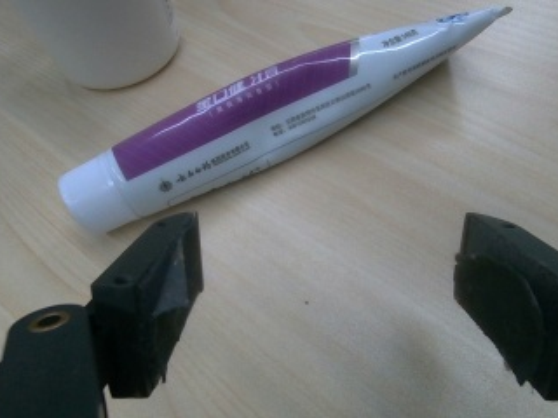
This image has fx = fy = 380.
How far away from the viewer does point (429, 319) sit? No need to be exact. 5 inches
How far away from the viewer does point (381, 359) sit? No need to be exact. 5 inches
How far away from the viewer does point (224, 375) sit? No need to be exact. 5 inches
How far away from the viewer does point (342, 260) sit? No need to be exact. 6 inches
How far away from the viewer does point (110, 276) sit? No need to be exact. 3 inches
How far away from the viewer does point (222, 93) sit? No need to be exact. 6 inches
